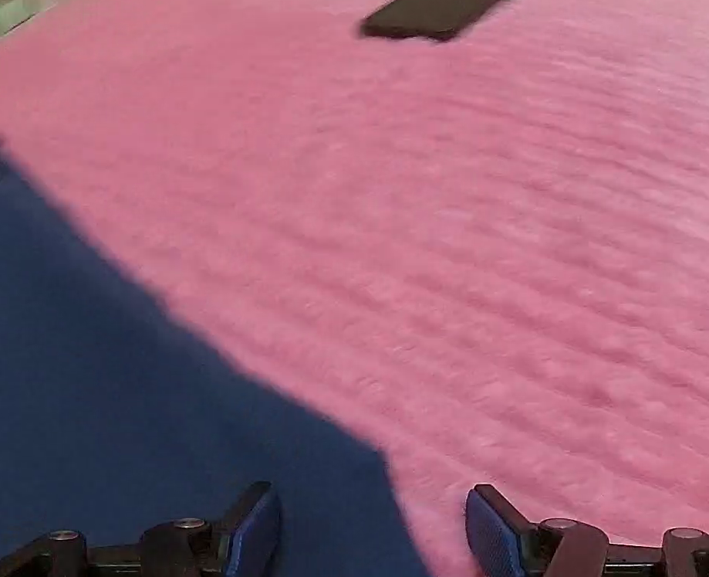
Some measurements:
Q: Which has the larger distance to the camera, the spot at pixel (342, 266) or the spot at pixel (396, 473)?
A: the spot at pixel (342, 266)
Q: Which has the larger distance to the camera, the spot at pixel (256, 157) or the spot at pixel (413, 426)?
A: the spot at pixel (256, 157)
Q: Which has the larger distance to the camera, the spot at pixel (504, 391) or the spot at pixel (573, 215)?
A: the spot at pixel (573, 215)
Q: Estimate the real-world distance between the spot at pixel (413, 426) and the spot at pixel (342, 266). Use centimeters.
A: 9.2 centimetres
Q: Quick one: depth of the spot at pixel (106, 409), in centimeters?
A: 22.3 centimetres
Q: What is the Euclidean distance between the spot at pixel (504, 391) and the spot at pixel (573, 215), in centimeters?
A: 10.7 centimetres
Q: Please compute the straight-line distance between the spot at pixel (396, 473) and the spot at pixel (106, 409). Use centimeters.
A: 12.6 centimetres
